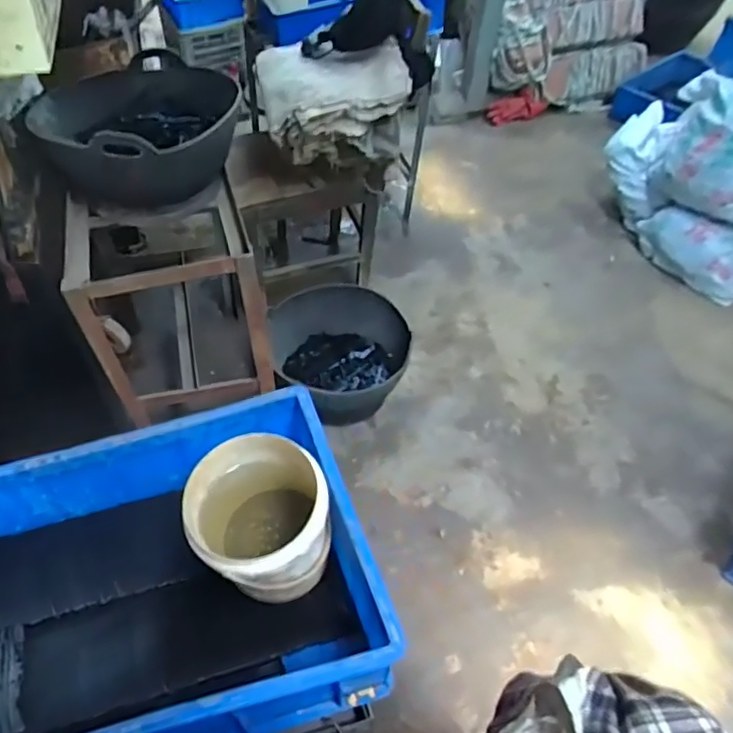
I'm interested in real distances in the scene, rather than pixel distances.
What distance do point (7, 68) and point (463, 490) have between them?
4.388ft

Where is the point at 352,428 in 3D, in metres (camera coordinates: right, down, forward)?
(-0.045, 0.175, 1.669)

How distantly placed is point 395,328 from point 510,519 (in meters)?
0.60

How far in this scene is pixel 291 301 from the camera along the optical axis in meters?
1.77

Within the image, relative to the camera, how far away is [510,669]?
1.31 meters

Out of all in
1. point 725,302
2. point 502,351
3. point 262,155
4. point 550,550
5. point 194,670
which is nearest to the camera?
point 194,670

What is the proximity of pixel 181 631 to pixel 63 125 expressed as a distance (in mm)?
1135

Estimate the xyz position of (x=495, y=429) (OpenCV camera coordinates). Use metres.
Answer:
(0.353, 0.180, 1.735)

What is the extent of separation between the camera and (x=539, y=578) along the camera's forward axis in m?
1.45

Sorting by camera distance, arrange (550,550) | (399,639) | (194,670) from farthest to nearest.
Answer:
(550,550) → (194,670) → (399,639)

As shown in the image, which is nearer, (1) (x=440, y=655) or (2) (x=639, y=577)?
(1) (x=440, y=655)

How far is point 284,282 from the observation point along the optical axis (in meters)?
1.90

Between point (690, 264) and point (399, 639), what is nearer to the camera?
point (399, 639)

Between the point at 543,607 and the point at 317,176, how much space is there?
4.050ft

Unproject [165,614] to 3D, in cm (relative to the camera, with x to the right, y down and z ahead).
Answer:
(-24.7, 30.4, 69.9)

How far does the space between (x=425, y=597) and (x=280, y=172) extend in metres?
1.16

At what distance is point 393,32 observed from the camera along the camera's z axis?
1510mm

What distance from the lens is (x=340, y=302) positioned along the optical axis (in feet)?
5.96

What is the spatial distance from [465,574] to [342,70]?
49.57 inches

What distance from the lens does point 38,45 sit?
0.76 m

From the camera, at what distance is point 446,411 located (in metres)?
1.75

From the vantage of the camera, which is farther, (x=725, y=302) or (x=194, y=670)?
(x=725, y=302)

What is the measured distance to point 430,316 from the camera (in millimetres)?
2079
